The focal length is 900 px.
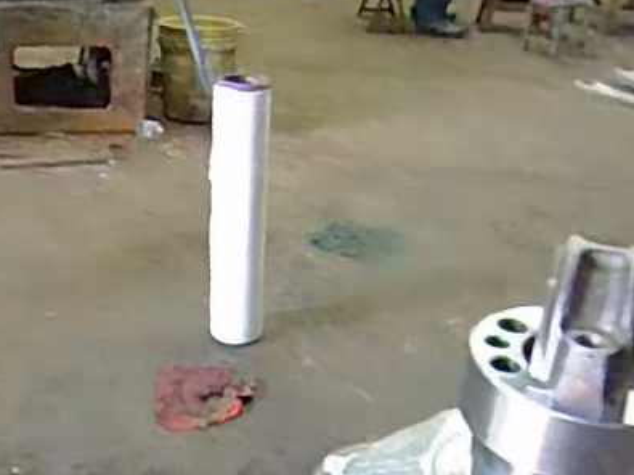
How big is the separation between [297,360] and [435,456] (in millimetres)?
1361

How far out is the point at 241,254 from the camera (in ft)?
5.563

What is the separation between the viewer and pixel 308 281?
6.800ft

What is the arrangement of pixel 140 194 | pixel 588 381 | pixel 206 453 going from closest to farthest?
pixel 588 381 → pixel 206 453 → pixel 140 194

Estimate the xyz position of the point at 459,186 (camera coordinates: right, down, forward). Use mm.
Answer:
(363, -128, 2415)

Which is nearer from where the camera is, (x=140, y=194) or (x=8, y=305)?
(x=8, y=305)

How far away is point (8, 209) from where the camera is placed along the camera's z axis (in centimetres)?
255.4

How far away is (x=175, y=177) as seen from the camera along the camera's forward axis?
2.684 meters

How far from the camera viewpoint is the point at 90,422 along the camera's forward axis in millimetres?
1551

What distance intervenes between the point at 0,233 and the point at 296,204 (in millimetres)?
824

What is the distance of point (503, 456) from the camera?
330 mm

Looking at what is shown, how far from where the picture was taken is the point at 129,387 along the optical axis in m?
1.662

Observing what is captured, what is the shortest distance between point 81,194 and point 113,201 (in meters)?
0.113

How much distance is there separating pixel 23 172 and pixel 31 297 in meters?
0.938

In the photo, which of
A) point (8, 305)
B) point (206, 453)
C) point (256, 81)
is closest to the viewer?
point (206, 453)

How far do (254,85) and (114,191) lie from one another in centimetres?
115.9

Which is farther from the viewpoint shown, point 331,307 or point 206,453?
point 331,307

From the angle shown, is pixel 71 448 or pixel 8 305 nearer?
pixel 71 448

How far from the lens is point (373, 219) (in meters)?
2.288

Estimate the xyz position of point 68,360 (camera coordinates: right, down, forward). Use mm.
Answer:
(-492, 243, 1734)

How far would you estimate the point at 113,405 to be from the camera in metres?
1.607

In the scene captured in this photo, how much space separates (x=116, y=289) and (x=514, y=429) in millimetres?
1753

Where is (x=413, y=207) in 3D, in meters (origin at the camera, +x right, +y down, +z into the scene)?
(0.235, -0.072, 2.306)
